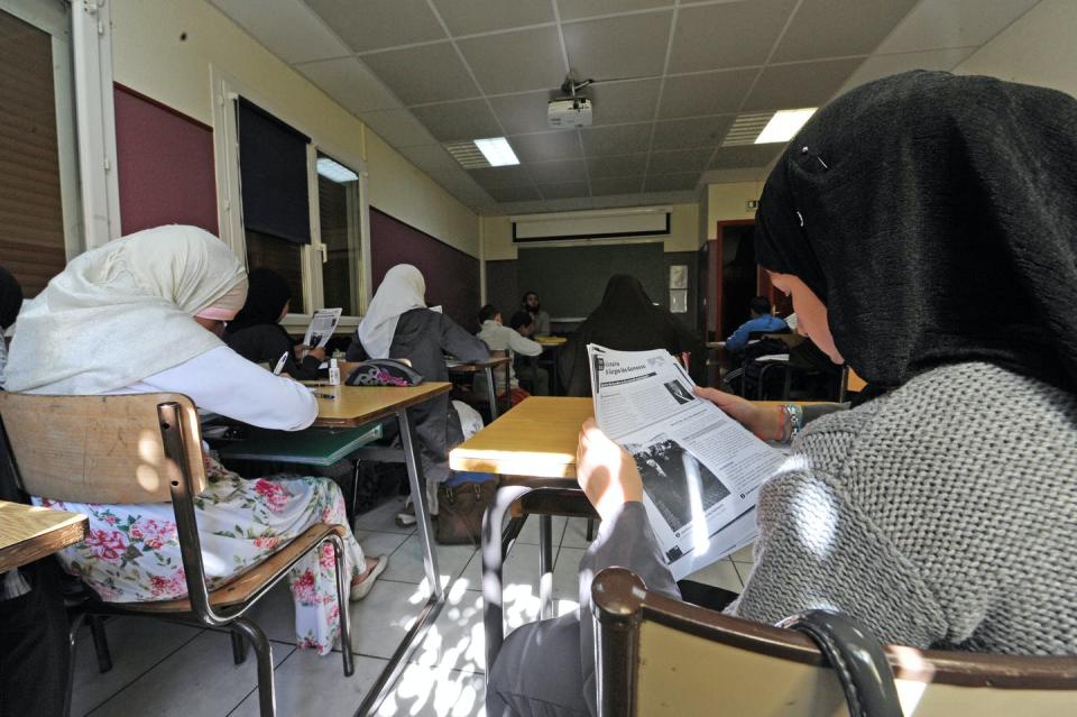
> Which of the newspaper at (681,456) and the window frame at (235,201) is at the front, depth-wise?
The newspaper.
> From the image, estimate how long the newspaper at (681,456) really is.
Roughly 0.34 m.
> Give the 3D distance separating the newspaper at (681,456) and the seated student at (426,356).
Roughly 1.80 m.
